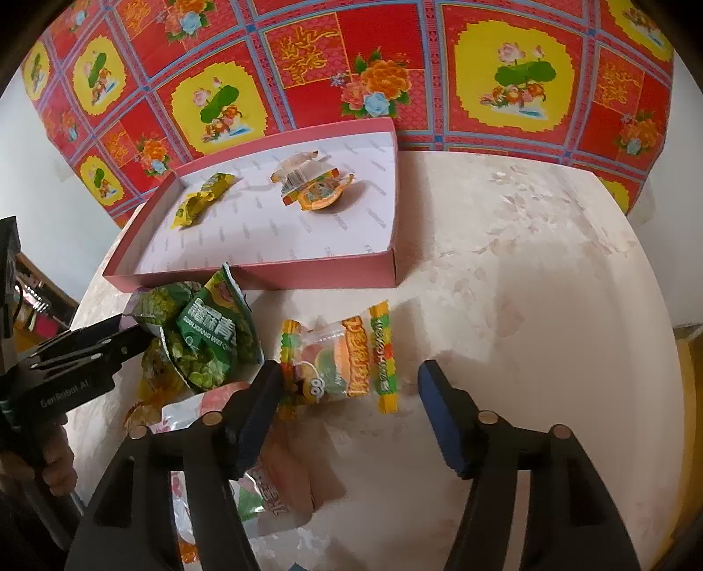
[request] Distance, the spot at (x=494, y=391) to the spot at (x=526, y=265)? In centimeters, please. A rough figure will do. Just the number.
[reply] 8
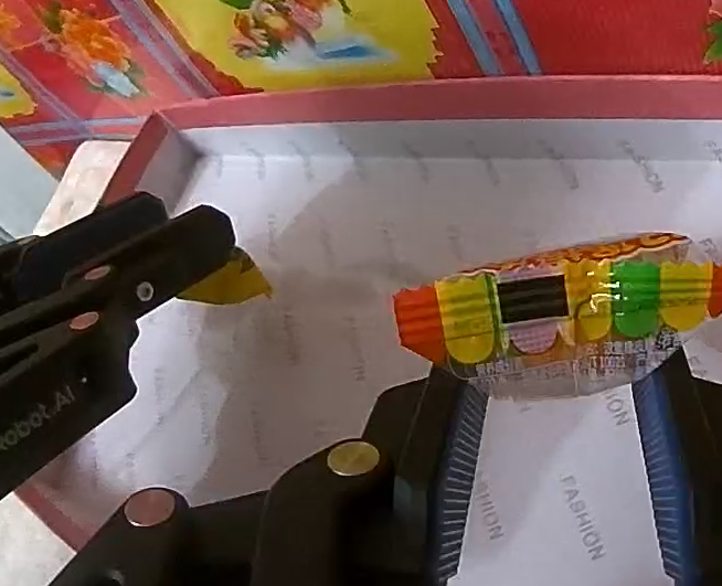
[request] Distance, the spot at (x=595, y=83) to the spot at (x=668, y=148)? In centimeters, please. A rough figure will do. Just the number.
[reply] 3
